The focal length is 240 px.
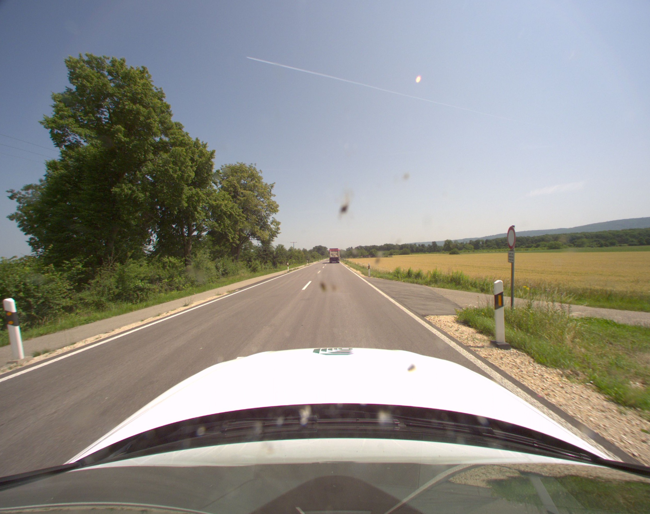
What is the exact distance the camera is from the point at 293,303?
8126mm

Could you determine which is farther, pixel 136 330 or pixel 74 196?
pixel 74 196

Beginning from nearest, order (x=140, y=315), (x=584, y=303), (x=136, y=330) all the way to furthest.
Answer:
(x=136, y=330)
(x=140, y=315)
(x=584, y=303)

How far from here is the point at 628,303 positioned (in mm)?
9740

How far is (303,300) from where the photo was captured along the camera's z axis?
855 cm

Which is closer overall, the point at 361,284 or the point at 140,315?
the point at 140,315

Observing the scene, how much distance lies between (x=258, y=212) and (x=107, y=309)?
26655 mm

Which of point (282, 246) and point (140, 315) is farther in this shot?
point (282, 246)

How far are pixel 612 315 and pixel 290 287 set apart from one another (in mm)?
12674

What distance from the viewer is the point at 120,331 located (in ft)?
19.4

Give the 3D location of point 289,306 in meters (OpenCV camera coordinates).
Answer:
(-1.27, 1.56, 7.61)

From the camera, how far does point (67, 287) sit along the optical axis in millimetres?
8492

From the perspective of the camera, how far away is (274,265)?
132ft

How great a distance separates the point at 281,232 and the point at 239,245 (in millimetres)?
6648

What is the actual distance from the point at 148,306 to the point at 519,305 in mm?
13875

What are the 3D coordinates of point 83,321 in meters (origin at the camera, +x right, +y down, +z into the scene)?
(-8.17, 2.15, 8.08)

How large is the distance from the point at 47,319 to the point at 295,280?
37.7ft

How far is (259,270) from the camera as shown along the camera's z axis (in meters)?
31.2

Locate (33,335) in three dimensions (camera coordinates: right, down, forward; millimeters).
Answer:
(-8191, 2174, 6733)

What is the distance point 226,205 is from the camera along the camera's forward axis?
22.8 m

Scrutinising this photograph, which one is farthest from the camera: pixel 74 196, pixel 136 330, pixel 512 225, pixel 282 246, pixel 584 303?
pixel 282 246

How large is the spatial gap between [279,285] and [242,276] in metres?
11.9

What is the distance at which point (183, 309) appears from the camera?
899 centimetres
